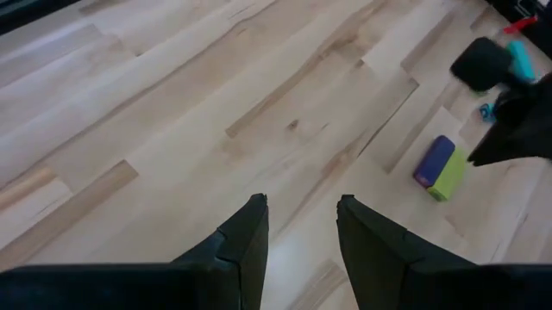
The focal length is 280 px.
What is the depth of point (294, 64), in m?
0.368
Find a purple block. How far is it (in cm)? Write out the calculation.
Location: (428, 171)
Endpoints: (425, 156), (443, 167)
Apparent size = √((443 - 425)² + (167 - 156)²) = 21 px
Physical size ≈ 2.8 cm
Depth = focal length · physical size / apparent size = 280 · 2.8 / 21 = 37.3 cm
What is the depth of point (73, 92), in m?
0.289
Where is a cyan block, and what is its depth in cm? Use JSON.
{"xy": [522, 67], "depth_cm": 46.2}
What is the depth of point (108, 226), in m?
0.259
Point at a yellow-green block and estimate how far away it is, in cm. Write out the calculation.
Location: (449, 180)
Endpoints: (442, 170), (460, 183)
Apparent size = √((460 - 442)² + (183 - 170)²) = 22 px
Physical size ≈ 2.8 cm
Depth = focal length · physical size / apparent size = 280 · 2.8 / 22 = 35.6 cm
